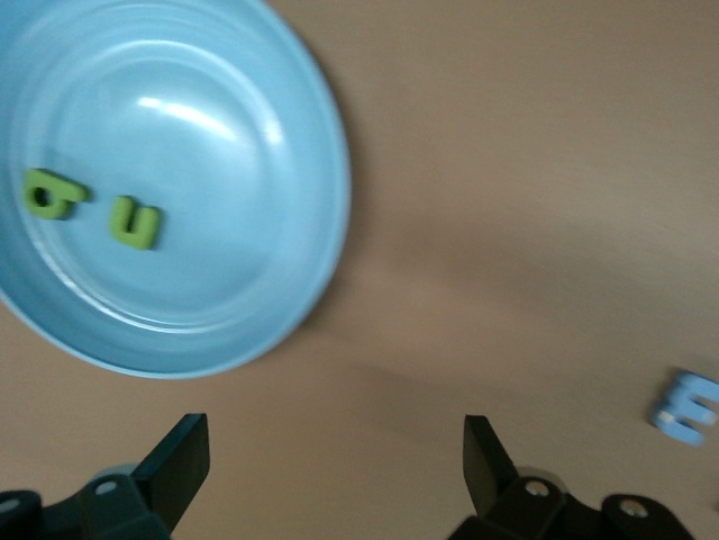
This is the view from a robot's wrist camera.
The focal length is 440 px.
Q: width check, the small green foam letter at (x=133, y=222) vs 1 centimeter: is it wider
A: yes
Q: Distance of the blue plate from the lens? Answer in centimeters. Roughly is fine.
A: around 22 centimeters
